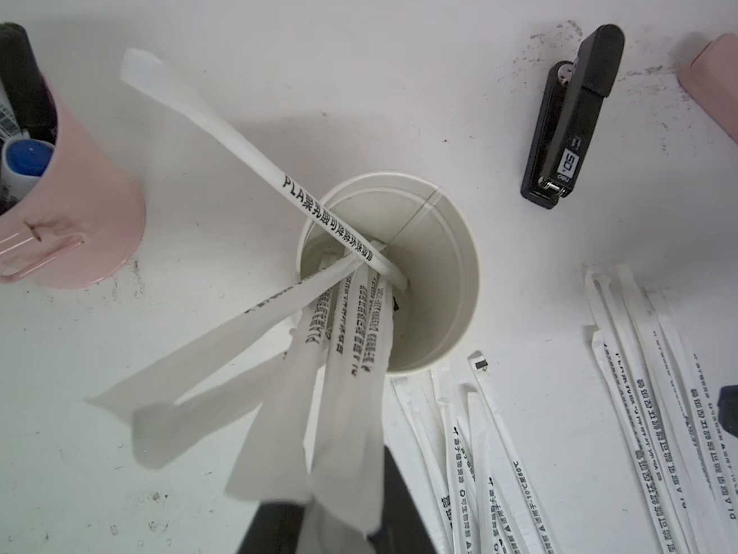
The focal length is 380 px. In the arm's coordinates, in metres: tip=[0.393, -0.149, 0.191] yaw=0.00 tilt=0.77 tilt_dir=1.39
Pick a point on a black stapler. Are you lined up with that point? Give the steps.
Black stapler: pixel (578, 81)
Going straight down, the gripper lands at: (344, 464)
Error right in the image: about 0.228 m
Error up in the image: about 0.244 m
Image right, in the arm's axes = (cos(yaw), sin(yaw)) = (cos(0.00), sin(0.00)) = (1.000, 0.000)
Image up, in the arm's axes = (-sin(yaw), cos(yaw)) = (0.000, 1.000)
Move = error right * image right + error up * image up = 0.228 * (1.000, 0.000) + 0.244 * (0.000, 1.000) = (0.228, 0.244) m
Target = tip + move = (0.393, -0.149) + (0.228, 0.244) = (0.621, 0.095) m
Length of the move = sqrt(0.228^2 + 0.244^2) = 0.334 m
Lined up (within 0.02 m)? 0.334 >= 0.02, so no
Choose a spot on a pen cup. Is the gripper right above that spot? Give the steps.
Pen cup: pixel (378, 201)
Going straight down, the gripper lands at: (344, 464)
Error right in the image: about 0.035 m
Error up in the image: about 0.106 m
Image right, in the arm's axes = (cos(yaw), sin(yaw)) = (cos(0.00), sin(0.00)) = (1.000, 0.000)
Image up, in the arm's axes = (-sin(yaw), cos(yaw)) = (0.000, 1.000)
Move = error right * image right + error up * image up = 0.035 * (1.000, 0.000) + 0.106 * (0.000, 1.000) = (0.035, 0.106) m
Target = tip + move = (0.393, -0.149) + (0.035, 0.106) = (0.428, -0.043) m
Length of the move = sqrt(0.035^2 + 0.106^2) = 0.112 m
Lined up (within 0.02 m)? 0.112 >= 0.02, so no
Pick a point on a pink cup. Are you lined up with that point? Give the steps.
Pink cup: pixel (63, 238)
Going straight down, the gripper lands at: (344, 464)
Error right in the image: about -0.129 m
Error up in the image: about 0.084 m
Image right, in the arm's axes = (cos(yaw), sin(yaw)) = (cos(0.00), sin(0.00)) = (1.000, 0.000)
Image up, in the arm's axes = (-sin(yaw), cos(yaw)) = (0.000, 1.000)
Move = error right * image right + error up * image up = -0.129 * (1.000, 0.000) + 0.084 * (0.000, 1.000) = (-0.129, 0.084) m
Target = tip + move = (0.393, -0.149) + (-0.129, 0.084) = (0.264, -0.065) m
Length of the move = sqrt((-0.129)^2 + 0.084^2) = 0.154 m
Lined up (within 0.02 m)? 0.154 >= 0.02, so no
